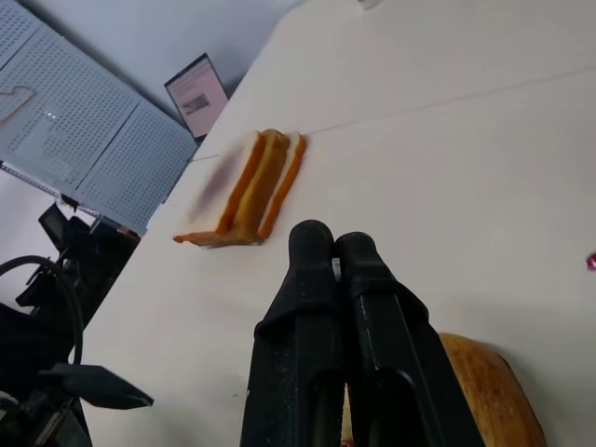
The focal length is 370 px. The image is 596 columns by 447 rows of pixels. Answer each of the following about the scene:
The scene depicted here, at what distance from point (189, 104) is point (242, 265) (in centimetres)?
96.2

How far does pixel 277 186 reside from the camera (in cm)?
37.7

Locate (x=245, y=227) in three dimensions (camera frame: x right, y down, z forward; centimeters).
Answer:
(-4.6, 0.3, 35.1)

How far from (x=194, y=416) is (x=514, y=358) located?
23.9 cm

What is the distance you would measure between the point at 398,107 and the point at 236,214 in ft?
0.60

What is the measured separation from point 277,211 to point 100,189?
1.20 meters

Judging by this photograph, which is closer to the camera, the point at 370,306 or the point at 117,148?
the point at 370,306

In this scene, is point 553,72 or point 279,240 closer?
point 553,72

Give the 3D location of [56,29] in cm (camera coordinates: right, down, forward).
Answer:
(-85.0, -70.2, 128.9)

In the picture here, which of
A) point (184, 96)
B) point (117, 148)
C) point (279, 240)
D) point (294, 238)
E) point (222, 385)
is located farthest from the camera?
point (117, 148)

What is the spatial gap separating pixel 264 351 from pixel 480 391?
12.2 centimetres

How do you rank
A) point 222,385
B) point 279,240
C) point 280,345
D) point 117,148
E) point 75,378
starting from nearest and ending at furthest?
point 280,345 → point 75,378 → point 222,385 → point 279,240 → point 117,148

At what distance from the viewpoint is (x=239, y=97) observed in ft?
2.30

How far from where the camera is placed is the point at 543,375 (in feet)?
0.49

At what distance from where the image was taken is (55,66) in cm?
124.5

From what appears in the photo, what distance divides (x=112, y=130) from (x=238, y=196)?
1.21 m

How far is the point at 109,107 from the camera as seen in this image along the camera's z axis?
1344 mm

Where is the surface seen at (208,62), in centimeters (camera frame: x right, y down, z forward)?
(-22.8, -43.4, 97.0)

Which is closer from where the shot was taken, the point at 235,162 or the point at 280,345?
the point at 280,345

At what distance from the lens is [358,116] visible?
0.36 m

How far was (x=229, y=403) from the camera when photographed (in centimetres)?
26.9

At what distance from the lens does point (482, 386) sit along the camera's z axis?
144 mm

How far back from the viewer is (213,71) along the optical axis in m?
0.98
